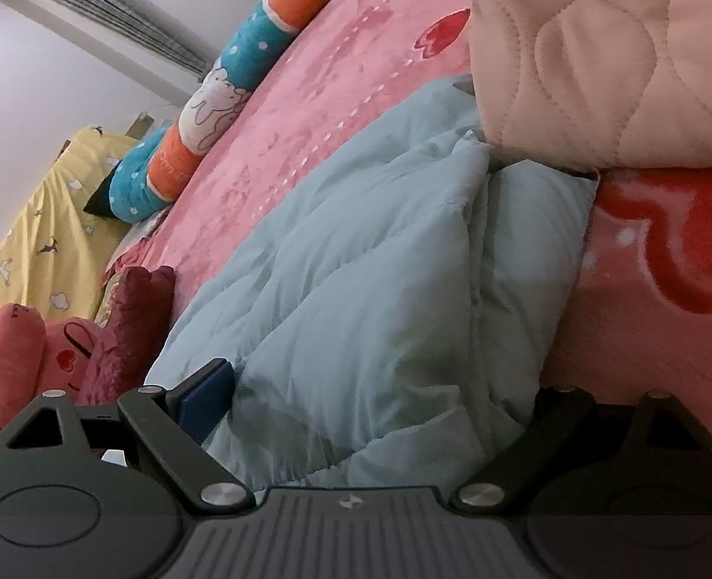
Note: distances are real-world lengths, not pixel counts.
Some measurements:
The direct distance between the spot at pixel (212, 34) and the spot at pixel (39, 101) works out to 1.040 m.
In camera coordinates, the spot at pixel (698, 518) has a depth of 0.044 m.
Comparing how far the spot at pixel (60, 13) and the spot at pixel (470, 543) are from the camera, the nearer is the spot at pixel (470, 543).
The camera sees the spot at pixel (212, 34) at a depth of 2.119 m.
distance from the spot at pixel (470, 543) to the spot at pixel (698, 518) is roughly 0.035 m
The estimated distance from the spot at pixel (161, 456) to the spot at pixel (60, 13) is 2.919 m.
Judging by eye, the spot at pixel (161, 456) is 0.070 m from the camera.
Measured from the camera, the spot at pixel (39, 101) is 1.760 m away.
